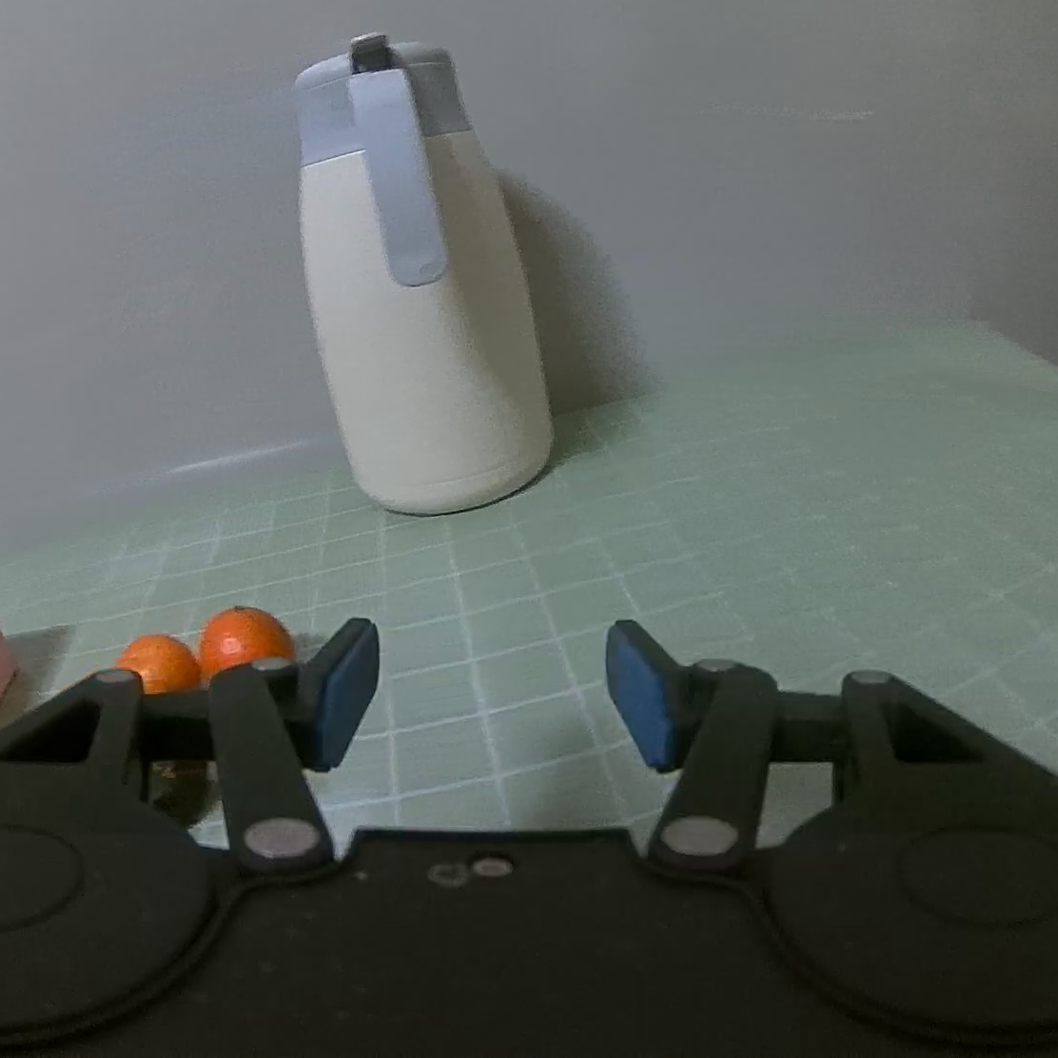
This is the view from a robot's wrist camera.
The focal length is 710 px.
Measured across, the jug at pixel (413,265) comes to twelve centimetres.
The jug at pixel (413,265) sits thirty-one centimetres from the camera.
